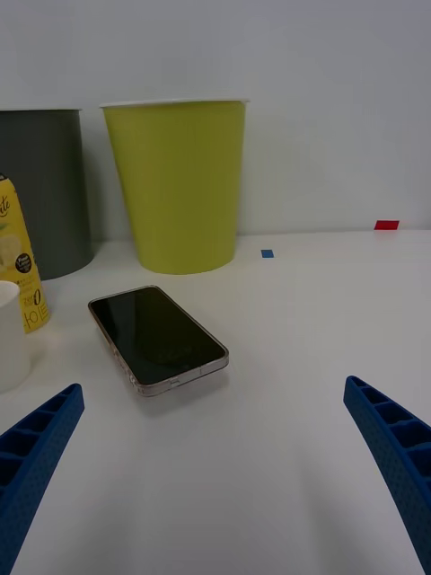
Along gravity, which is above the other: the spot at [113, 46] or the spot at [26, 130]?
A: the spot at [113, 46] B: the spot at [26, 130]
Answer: A: the spot at [113, 46]
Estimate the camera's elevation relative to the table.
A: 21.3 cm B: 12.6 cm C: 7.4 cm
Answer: A: 21.3 cm
